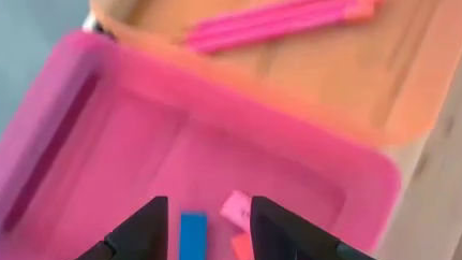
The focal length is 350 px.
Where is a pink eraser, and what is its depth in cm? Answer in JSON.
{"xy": [235, 211], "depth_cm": 26.6}
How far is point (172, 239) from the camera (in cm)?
28.0
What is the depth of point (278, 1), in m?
0.305
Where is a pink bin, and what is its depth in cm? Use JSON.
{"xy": [128, 132], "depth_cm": 30.7}
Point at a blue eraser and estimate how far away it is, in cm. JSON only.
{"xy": [194, 219], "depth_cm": 27.0}
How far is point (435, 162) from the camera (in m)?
0.260
